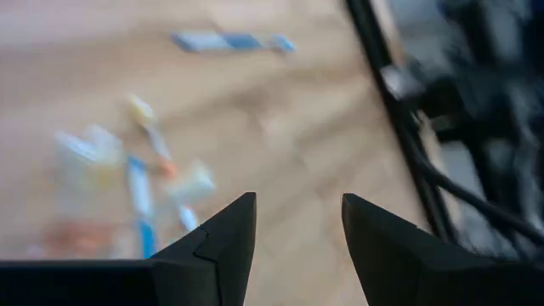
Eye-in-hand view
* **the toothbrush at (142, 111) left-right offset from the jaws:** left 15.0 cm
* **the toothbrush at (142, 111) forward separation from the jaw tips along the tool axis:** 19.1 cm
